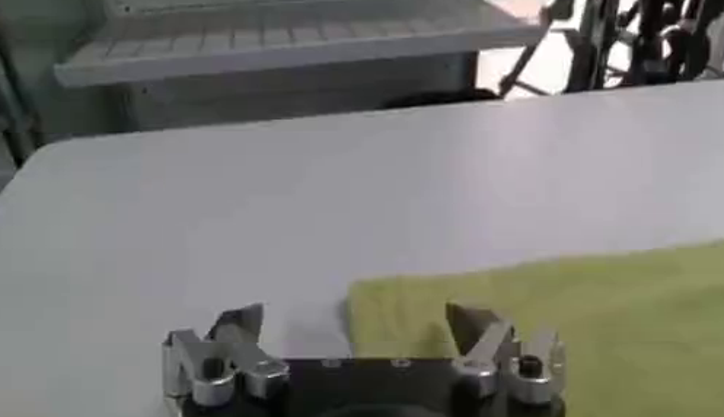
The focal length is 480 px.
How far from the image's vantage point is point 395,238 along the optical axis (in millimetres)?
292

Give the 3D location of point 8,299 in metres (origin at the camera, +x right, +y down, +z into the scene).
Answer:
(-0.190, 0.049, 0.244)

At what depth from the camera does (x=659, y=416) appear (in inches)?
7.81

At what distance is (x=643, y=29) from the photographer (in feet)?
3.412

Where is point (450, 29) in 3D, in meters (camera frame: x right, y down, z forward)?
(0.169, -0.344, 0.929)

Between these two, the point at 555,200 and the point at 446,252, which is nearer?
the point at 446,252

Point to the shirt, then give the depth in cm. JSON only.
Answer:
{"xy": [619, 338], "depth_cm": 23.0}

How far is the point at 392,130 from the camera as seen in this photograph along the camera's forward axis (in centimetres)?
41.7

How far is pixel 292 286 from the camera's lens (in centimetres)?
25.6

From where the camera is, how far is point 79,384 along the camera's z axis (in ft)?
0.667

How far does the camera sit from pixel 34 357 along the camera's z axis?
21.4 centimetres

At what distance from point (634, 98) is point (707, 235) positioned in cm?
22.3

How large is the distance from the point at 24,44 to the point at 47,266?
25.30 inches

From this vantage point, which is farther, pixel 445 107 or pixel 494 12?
pixel 494 12

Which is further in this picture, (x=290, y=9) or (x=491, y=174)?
(x=290, y=9)

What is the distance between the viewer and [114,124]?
1100 millimetres

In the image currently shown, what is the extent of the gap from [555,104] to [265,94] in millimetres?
894

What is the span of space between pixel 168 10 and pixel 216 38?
0.281 meters
